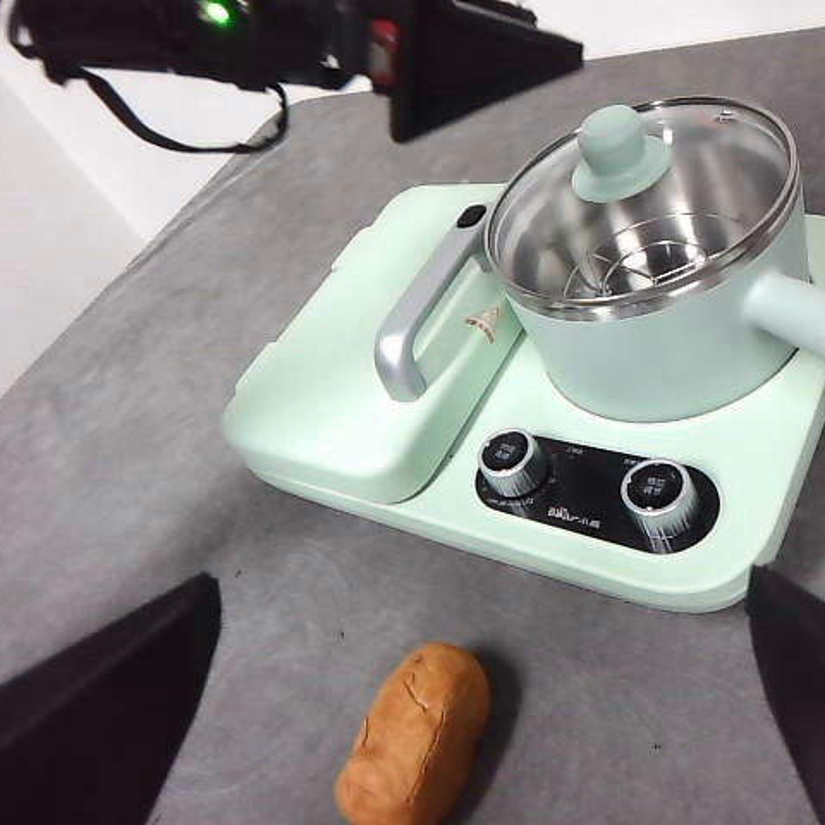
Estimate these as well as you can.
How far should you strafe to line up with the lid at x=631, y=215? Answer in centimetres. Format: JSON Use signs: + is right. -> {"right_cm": 7.2}
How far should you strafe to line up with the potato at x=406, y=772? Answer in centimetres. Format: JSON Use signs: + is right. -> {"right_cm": -3.5}
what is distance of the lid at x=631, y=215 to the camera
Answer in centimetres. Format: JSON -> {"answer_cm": 37.8}
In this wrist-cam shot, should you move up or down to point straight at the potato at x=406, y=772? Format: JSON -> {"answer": "down"}
